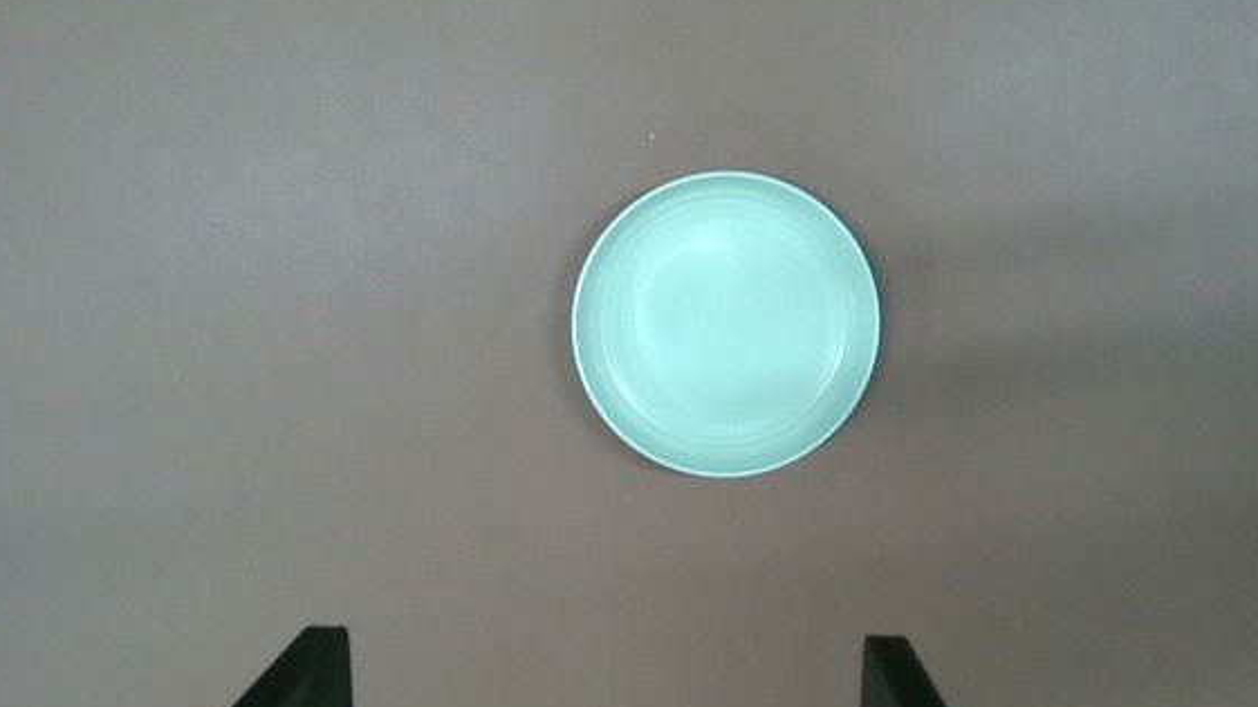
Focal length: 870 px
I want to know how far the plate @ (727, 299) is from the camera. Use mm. 529 mm.
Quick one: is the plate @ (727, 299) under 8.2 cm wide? No.
